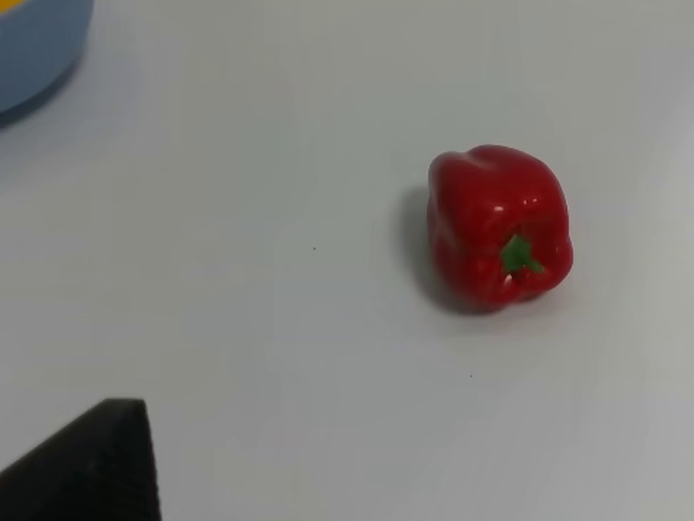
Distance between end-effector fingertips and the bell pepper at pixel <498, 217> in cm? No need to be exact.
30
